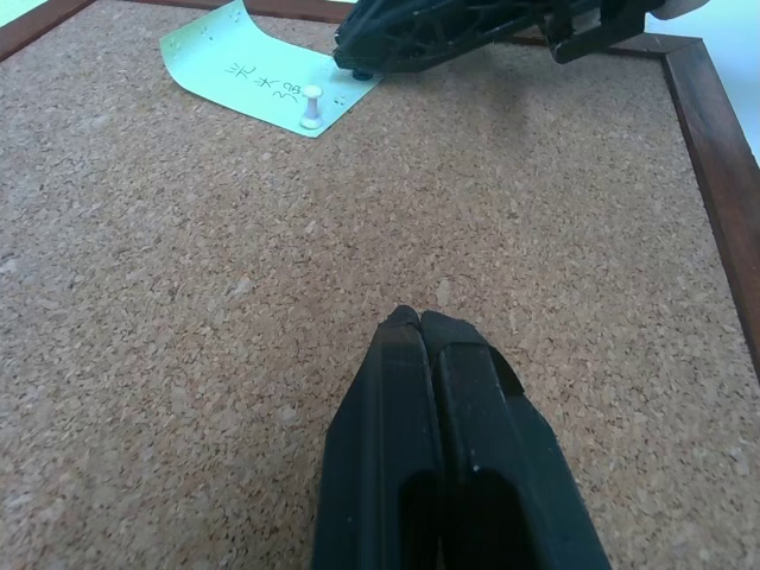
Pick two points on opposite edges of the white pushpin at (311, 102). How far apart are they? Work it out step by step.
Actual size ≈ 1.3 cm
Edge pixels: (311, 86), (311, 128)
Apparent size = 128 - 86 = 42 px
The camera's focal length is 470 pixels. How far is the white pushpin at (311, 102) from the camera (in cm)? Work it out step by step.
Depth = focal length * actual size / apparent size = 470 * 1.3 / 42 = 14.5 cm
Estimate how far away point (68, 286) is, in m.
0.113
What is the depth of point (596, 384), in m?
0.099
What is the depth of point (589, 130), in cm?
15.7
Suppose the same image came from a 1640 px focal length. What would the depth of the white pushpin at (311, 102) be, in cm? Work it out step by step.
Depth = focal length * actual size / apparent size = 1640 * 1.3 / 42 = 50.8 cm
